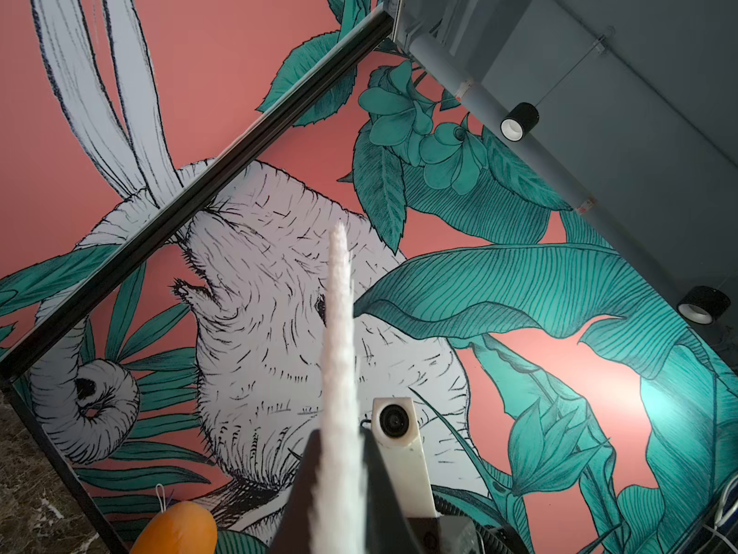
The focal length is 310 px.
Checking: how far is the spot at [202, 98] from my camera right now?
Estimated at 0.454 meters.
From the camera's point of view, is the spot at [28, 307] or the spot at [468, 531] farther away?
Looks like the spot at [28, 307].
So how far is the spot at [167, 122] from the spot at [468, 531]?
0.563 meters
